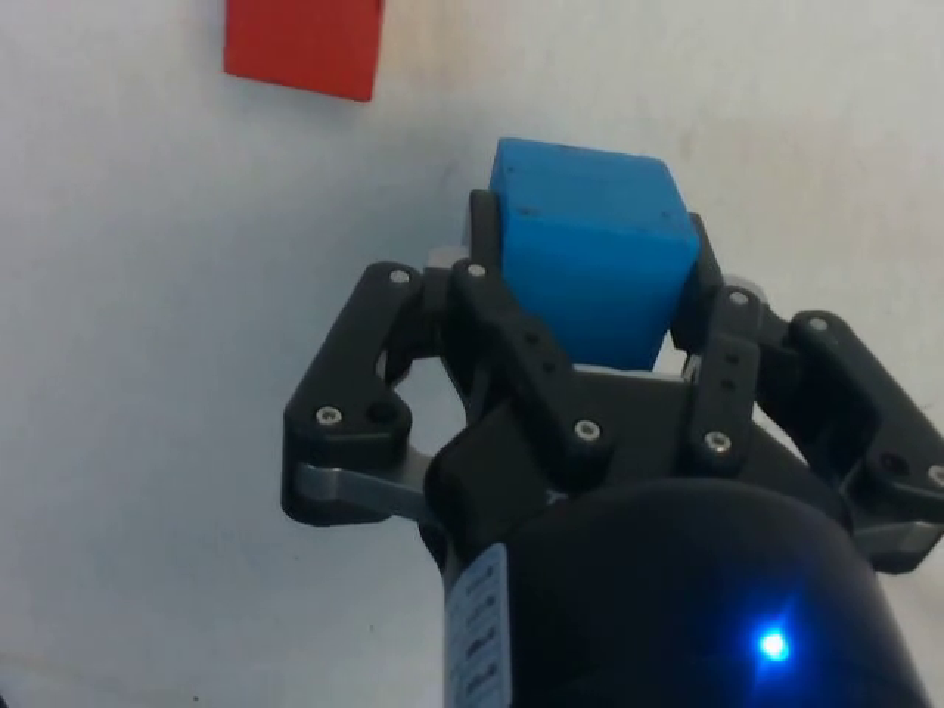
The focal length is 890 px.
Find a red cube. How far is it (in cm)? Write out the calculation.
Pixel: (306, 44)
Endpoints: (224, 50), (378, 50)
Apparent size = 378 − 224 = 154 px
Actual size ≈ 4.9 cm
Distance = focal length × actual size / apparent size = 890 × 4.9 / 154 = 28.3 cm
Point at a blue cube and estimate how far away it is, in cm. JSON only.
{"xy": [590, 244], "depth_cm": 20.7}
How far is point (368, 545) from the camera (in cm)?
49.2
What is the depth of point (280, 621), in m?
0.526
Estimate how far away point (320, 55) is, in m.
0.294
